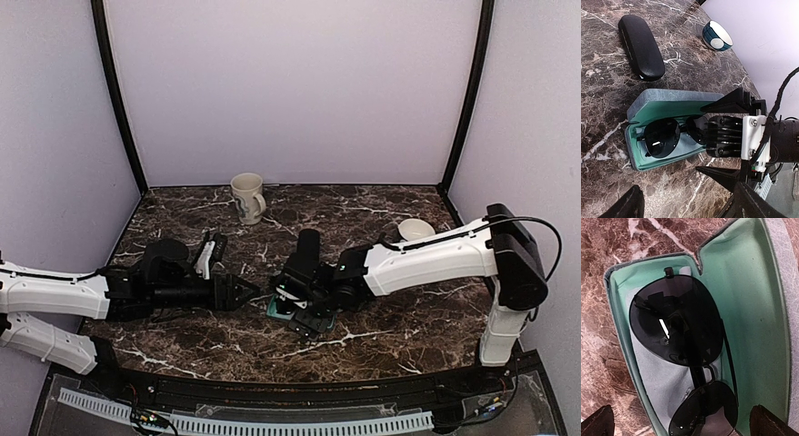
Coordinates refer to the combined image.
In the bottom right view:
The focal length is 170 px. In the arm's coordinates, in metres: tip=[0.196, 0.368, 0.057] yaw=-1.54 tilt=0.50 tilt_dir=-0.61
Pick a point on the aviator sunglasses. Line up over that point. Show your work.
Aviator sunglasses: at (686, 360)
Spot straight below the gripper: (669, 396)
Error right in the picture: about 0.007 m
Error up in the picture: about 0.034 m
Picture right, in the arm's axes = (cos(yaw), sin(yaw)) = (cos(-1.54), sin(-1.54)) = (0.031, -1.000)
Picture up, in the arm's axes = (-sin(yaw), cos(yaw)) = (1.000, 0.031)
Move = error right * picture right + error up * picture up = 0.007 * (0.031, -1.000) + 0.034 * (1.000, 0.031) = (0.034, -0.006) m
New position = tip + move = (0.196, 0.368) + (0.034, -0.006) = (0.230, 0.362) m
Length of the move = sqrt(0.034^2 + (-0.006)^2) = 0.035 m
Lined up to begin with (within 0.02 m)? 0.035 >= 0.02, so no
